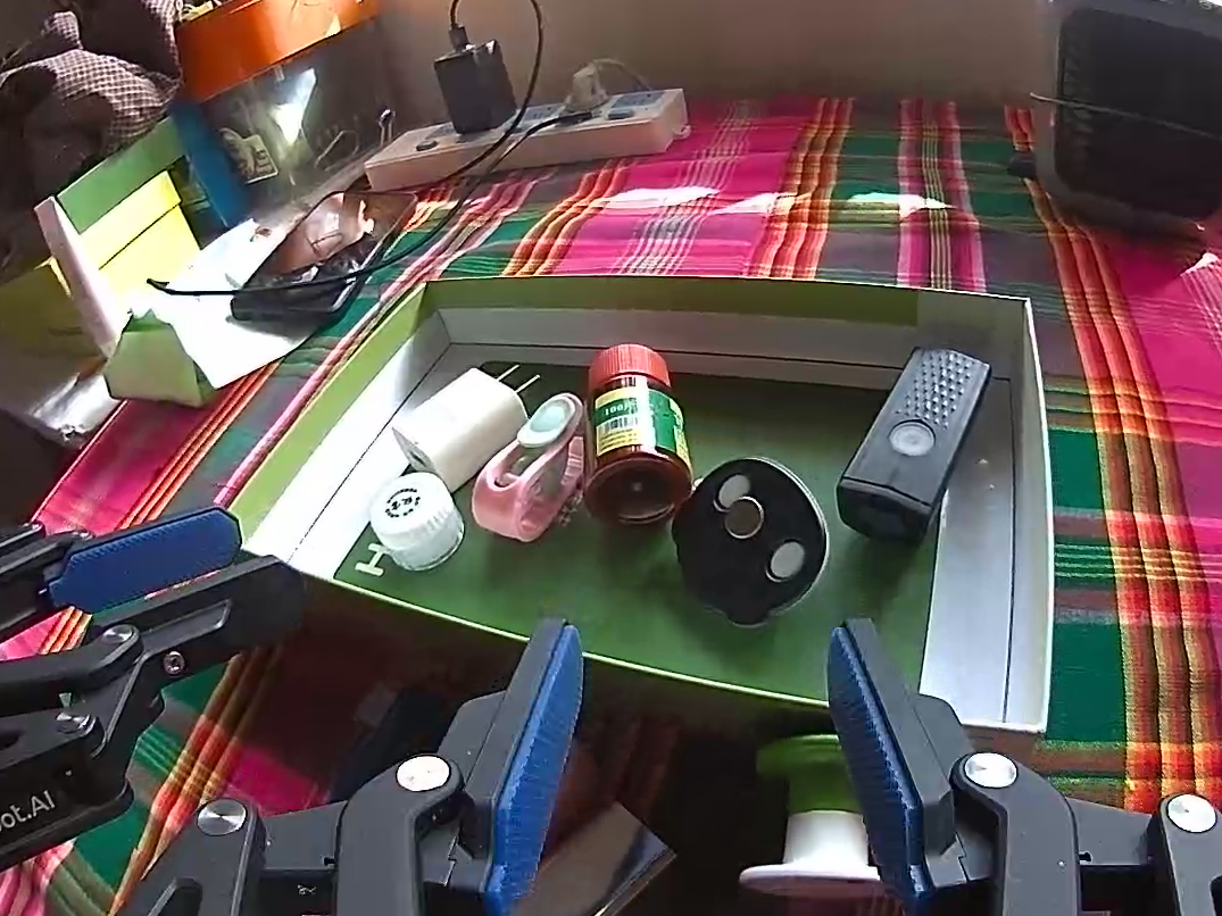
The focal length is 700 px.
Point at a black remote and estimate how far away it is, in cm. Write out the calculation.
Position in the image: (895, 482)
Endpoints: (872, 425), (953, 461)
Size in the image = sqrt((953 - 872)^2 + (461 - 425)^2) = 89 px
True size ≈ 2.5 cm
Distance = focal length * true size / size in the image = 700 * 2.5 / 89 = 19.7 cm
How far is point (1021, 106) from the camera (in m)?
0.437
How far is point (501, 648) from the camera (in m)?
0.155
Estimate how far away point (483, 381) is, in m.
0.243
